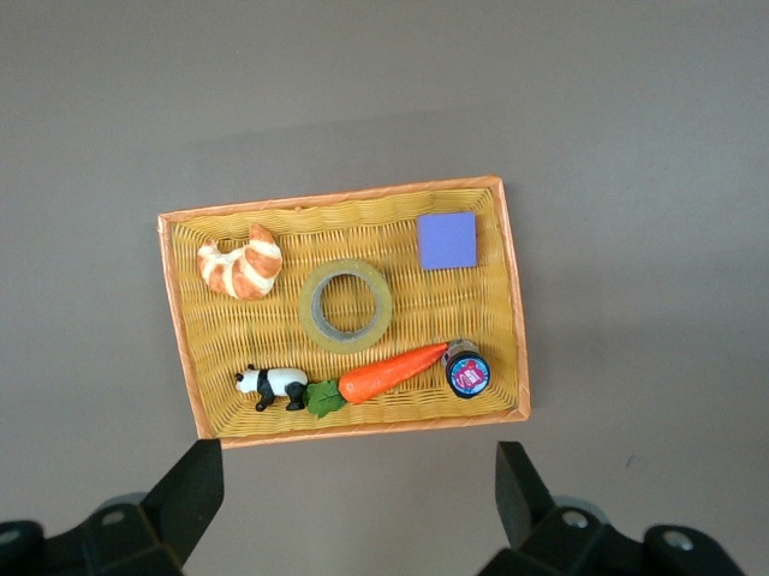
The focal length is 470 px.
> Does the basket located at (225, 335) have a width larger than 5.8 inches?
yep
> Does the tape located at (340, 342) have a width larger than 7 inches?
nope
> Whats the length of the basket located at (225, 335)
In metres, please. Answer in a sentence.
The span of the basket located at (225, 335) along its longest direction is 0.401 metres.
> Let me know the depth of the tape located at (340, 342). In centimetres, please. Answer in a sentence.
The estimated depth of the tape located at (340, 342) from the camera is 55.6 centimetres.
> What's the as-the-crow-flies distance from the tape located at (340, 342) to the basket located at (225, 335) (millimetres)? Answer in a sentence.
Going straight from the tape located at (340, 342) to the basket located at (225, 335) covers 161 millimetres.
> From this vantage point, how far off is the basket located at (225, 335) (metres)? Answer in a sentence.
The basket located at (225, 335) lies at roughly 0.601 metres from the camera.
